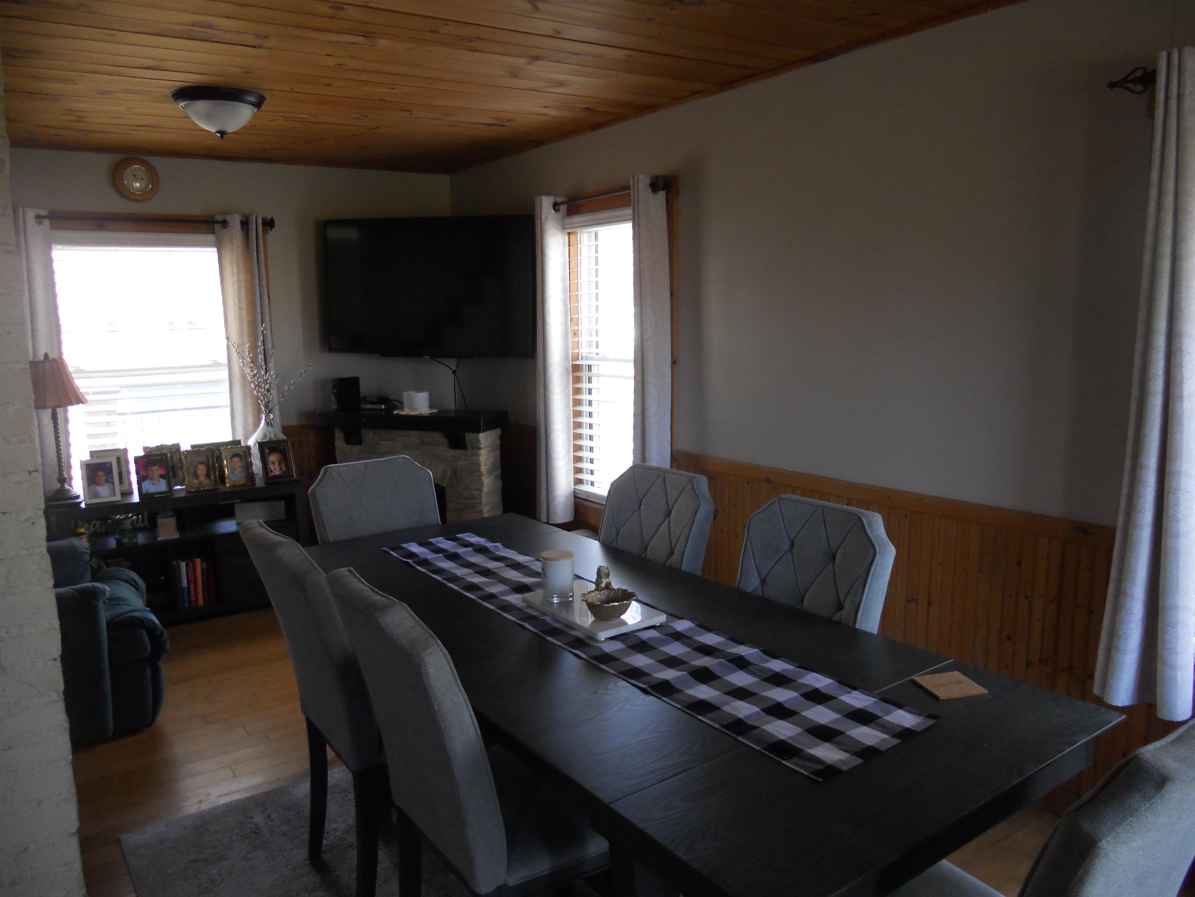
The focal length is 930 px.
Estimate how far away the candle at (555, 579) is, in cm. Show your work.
Edges: (555, 549), (560, 601)
Real span ≈ 13.2 cm
Apparent span = sqrt((560 - 555)^2 + (601 - 549)^2) = 52 px
Depth = focal length * real span / apparent span = 930 * 13.2 / 52 = 236.1 cm
